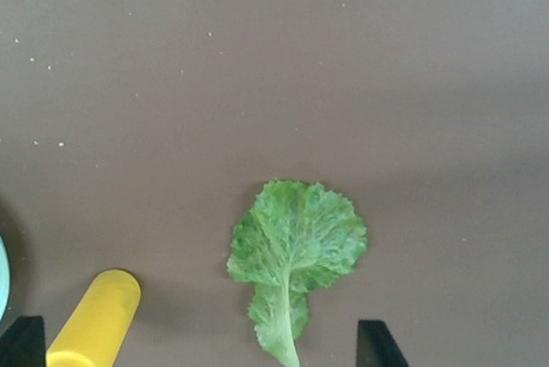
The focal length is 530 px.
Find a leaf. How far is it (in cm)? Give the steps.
Pixel: (294, 254)
Edges: (253, 324), (327, 189)
Size in pixels = √((327 - 253)² + (324 - 189)²) = 154 px
Real size ≈ 14.1 cm
Distance from the camera = focal length × real size / size in pixels = 530 × 14.1 / 154 = 48.5 cm
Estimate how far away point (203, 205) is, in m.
0.477
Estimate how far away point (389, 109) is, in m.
0.455
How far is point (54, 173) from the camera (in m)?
0.475
